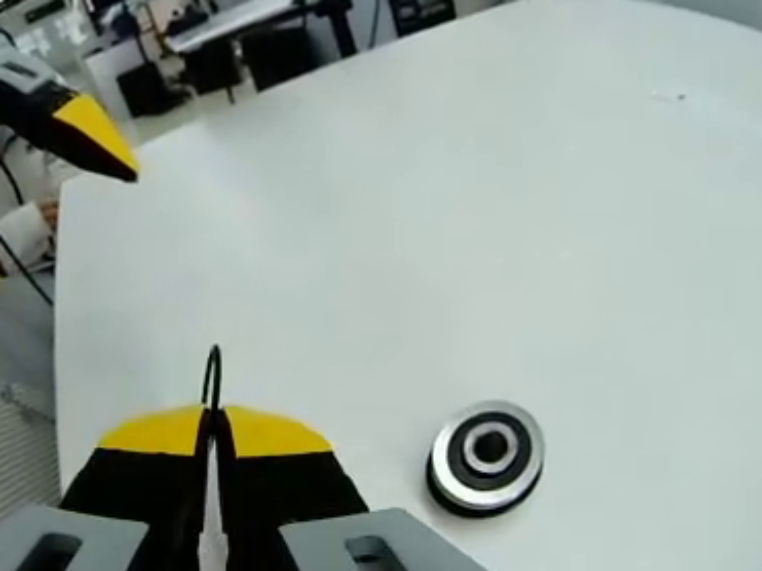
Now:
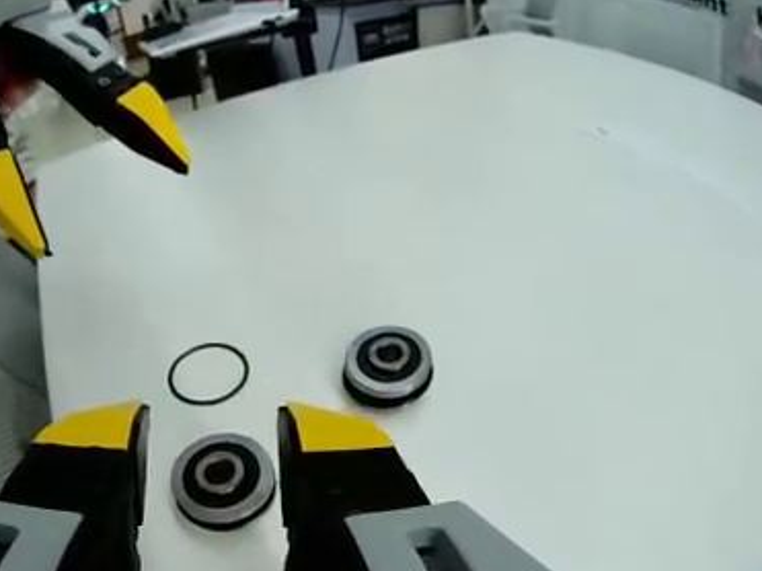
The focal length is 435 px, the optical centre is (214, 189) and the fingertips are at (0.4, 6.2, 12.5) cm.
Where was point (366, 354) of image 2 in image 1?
[461, 448]
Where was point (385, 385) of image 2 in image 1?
[484, 493]
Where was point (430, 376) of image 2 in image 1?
[539, 473]
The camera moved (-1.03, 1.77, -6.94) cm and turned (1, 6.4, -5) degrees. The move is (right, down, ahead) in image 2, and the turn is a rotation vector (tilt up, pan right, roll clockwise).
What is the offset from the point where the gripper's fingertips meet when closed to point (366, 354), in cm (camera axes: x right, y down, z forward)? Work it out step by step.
Same point in image 1: (461, 448)
Lens distortion: too large to triangulate
Depth by eye ≈ 18.5 cm
Right of the camera ≈ 7.1 cm
Down from the camera ≈ 7.7 cm
Offset = (right, down, depth) - fingertips = (7.1, 7.7, 18.5) - (0.4, 6.2, 12.5) = (6.7, 1.5, 6.0) cm
Between the fingers? no
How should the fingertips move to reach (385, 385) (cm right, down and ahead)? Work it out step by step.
Same point in image 1: (484, 493)
Lens distortion: too large to triangulate
Depth by eye ≈ 16.7 cm
Right of the camera ≈ 7.5 cm
Down from the camera ≈ 8.6 cm
Offset = (right, down, depth) - fingertips = (7.5, 8.6, 16.7) - (0.4, 6.2, 12.5) = (7.1, 2.4, 4.2) cm
Between the fingers? no
